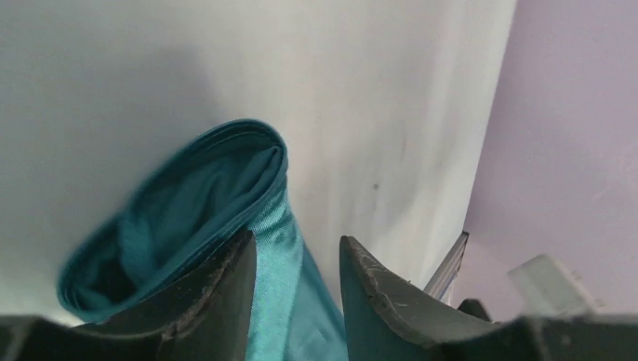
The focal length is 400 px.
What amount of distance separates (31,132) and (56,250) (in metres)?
0.03

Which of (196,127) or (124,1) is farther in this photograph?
(196,127)

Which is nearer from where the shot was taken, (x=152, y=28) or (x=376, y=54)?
(x=152, y=28)

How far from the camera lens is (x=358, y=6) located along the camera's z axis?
0.21 m

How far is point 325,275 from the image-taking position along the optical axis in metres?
0.27

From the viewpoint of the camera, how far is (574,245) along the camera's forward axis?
639mm

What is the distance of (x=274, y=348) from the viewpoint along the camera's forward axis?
0.20m

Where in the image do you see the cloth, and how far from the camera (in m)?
(179, 203), 0.136 m

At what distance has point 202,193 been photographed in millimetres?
141

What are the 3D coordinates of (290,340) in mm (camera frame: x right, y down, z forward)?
(-17, 92, 225)

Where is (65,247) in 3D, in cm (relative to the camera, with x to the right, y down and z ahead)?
(-7.3, 1.9, 11.0)

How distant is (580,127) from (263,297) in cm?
56.9

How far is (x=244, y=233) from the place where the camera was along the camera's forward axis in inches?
5.44

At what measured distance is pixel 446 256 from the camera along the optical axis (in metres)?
0.65

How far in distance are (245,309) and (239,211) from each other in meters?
0.04

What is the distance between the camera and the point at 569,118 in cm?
57.5

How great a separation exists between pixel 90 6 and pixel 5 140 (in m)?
0.04

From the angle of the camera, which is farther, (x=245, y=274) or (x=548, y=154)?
(x=548, y=154)
